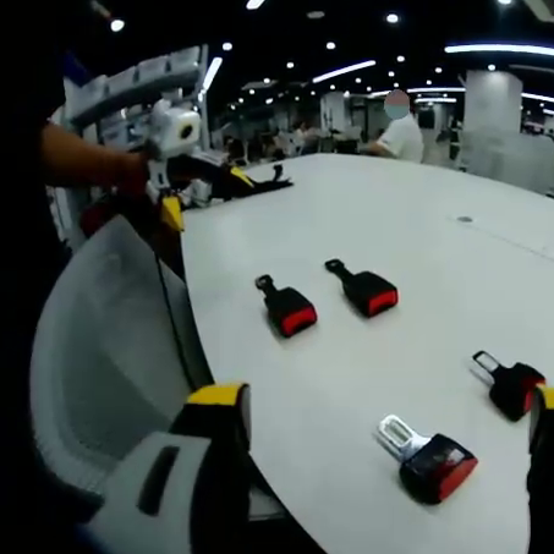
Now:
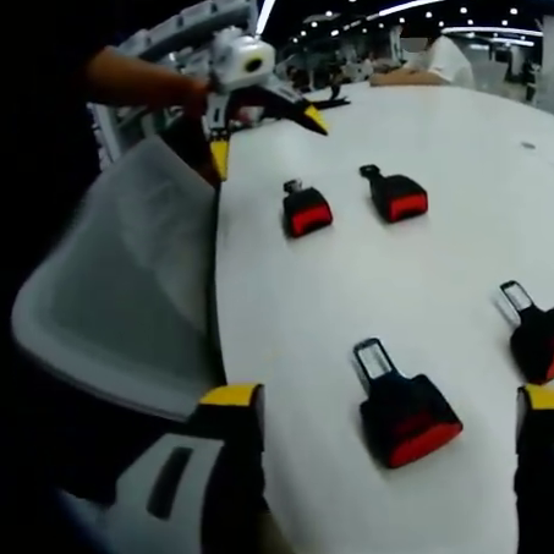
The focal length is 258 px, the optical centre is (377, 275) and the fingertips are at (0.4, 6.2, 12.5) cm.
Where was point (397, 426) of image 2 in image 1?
[434, 469]
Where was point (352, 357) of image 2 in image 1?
[377, 435]
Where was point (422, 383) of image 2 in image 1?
[440, 438]
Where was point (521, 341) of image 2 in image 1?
[497, 394]
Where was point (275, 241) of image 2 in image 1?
[268, 341]
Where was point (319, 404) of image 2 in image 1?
[361, 475]
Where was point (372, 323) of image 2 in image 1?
[378, 403]
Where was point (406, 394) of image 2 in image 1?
[432, 446]
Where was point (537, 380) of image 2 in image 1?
[516, 418]
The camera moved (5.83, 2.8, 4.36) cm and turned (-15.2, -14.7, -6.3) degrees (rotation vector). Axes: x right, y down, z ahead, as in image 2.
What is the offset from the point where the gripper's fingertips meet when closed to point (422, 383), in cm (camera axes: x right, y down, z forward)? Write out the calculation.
Same point in image 1: (440, 438)
Lens distortion: too large to triangulate
Estimated depth ≈ 13.9 cm
Right of the camera ≈ 2.6 cm
Down from the camera ≈ 6.3 cm
Offset = (right, down, depth) - fingertips = (2.6, 6.3, 13.9) - (0.4, 6.2, 12.5) = (2.2, 0.1, 1.4) cm
Would closing now pinch that exact spot? maybe
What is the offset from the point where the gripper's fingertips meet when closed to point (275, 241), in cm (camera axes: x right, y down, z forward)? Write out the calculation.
Same point in image 1: (268, 341)
Lens distortion: too large to triangulate
Estimated depth ≈ 28.4 cm
Right of the camera ≈ -11.9 cm
Down from the camera ≈ -3.9 cm
Offset = (right, down, depth) - fingertips = (-11.9, -3.9, 28.4) - (0.4, 6.2, 12.5) = (-12.3, -10.1, 15.9) cm
Would closing now pinch that exact spot? no
